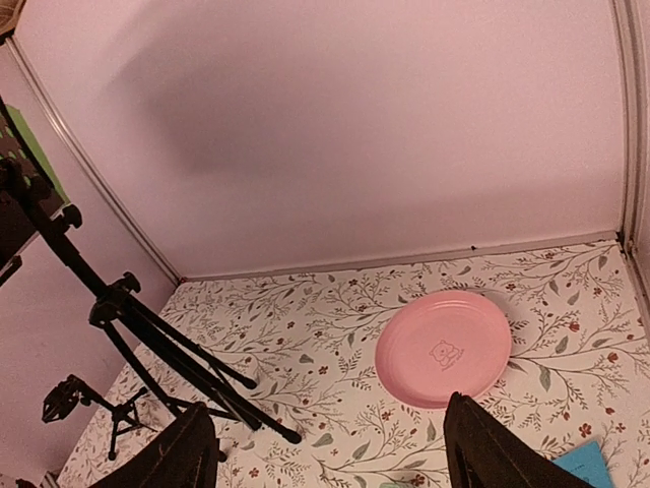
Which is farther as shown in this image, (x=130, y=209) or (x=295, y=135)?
(x=130, y=209)

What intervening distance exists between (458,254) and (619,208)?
1.021 feet

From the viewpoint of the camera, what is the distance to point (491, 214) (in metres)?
0.547

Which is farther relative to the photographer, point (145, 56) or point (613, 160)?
point (145, 56)

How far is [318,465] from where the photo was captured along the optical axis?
0.408 metres

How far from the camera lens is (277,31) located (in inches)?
17.83

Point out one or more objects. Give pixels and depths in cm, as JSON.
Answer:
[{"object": "round pink plate", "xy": [444, 349], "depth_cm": 46.1}]

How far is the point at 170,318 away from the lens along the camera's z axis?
872 millimetres

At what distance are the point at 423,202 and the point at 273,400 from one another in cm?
41.8

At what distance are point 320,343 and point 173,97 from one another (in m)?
0.541

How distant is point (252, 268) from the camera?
887 mm

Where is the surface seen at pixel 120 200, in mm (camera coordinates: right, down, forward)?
(-606, -121, 891)

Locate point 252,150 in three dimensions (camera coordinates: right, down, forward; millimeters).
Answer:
(-139, -170, 624)

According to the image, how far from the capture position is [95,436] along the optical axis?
612mm

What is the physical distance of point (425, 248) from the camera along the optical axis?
64.8 centimetres

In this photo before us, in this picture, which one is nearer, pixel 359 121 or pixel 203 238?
pixel 359 121

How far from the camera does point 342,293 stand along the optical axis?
2.170 ft

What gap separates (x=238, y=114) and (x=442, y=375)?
538 millimetres
